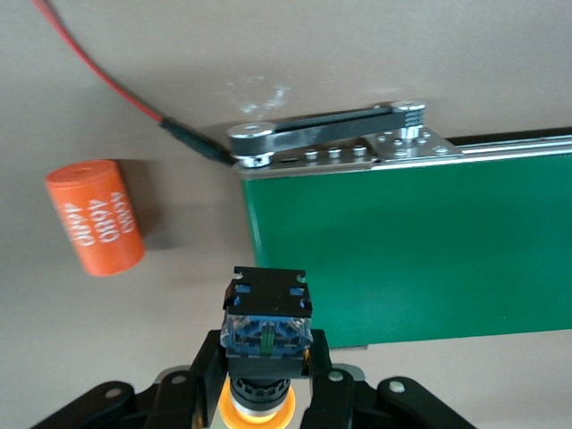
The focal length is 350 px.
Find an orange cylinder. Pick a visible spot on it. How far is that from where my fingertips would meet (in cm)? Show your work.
Where the fingertips would meet: at (267, 349), depth ≈ 16.4 cm
Orange cylinder: at (88, 194), depth ≈ 23.9 cm
Ahead = object depth − fingertip depth = 23.9 − 16.4 = 7.5 cm
Right of the fingertips ≈ -12.9 cm
Down from the fingertips ≈ -7.9 cm
Distance = √(ahead² + right² + down²) = √(7.5² + (-12.9)² + (-7.9)²) = 16.9 cm
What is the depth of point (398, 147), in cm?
22.0
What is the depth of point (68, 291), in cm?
33.2
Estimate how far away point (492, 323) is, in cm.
26.4
